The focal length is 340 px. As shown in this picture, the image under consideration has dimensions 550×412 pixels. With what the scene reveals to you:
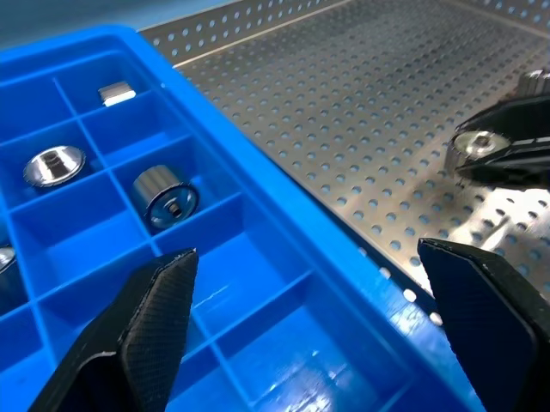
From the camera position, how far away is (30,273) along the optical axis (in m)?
0.147

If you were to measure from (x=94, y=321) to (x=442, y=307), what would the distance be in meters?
0.086

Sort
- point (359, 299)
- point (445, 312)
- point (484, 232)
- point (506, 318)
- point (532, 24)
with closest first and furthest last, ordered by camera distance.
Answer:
point (506, 318) → point (445, 312) → point (359, 299) → point (484, 232) → point (532, 24)

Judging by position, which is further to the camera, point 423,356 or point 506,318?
point 423,356

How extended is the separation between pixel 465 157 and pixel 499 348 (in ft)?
0.680

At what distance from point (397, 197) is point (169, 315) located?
0.245 m

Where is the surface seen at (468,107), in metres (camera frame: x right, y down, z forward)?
(0.215, -0.112, 0.373)

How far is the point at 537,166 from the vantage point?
0.195 meters

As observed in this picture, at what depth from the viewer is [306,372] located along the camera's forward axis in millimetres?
168

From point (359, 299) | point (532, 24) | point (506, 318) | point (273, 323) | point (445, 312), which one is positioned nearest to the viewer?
point (506, 318)

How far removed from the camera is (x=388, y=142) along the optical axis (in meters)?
0.333

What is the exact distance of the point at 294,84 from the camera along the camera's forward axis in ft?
1.296

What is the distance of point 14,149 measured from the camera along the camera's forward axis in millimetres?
182

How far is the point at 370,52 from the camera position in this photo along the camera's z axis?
1.430 ft

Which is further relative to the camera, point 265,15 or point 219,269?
point 265,15

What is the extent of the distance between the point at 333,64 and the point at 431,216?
0.241m

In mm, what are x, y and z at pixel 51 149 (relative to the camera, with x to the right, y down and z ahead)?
(-126, -33, 190)

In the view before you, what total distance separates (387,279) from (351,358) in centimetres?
6.2

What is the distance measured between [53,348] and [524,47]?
23.15 inches

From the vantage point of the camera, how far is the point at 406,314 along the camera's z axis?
11.5 cm

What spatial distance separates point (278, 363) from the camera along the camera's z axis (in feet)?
0.557

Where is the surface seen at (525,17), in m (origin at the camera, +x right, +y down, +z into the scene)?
(0.352, -0.269, 0.471)

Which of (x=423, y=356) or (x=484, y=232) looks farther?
(x=484, y=232)
